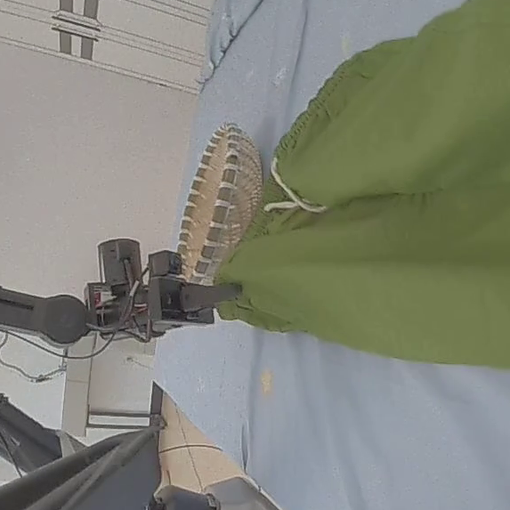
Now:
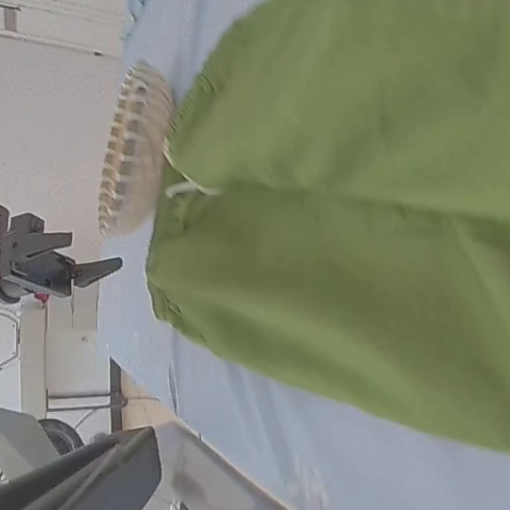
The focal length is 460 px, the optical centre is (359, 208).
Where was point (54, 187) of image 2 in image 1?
[128, 213]
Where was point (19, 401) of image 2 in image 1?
[61, 415]
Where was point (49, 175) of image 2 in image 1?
[121, 200]
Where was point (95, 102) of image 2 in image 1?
[164, 134]
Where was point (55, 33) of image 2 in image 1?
[131, 65]
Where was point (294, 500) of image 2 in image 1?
out of view
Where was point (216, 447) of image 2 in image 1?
out of view
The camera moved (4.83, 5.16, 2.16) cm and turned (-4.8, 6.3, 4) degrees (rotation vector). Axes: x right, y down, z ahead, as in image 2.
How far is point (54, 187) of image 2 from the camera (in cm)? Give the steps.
Match in image 1: (128, 213)
Lens distortion: too large to triangulate
Depth ≈ 270.6 cm
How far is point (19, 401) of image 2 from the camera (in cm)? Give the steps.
Match in image 1: (61, 415)
Lens distortion: too large to triangulate
Depth ≈ 263.9 cm
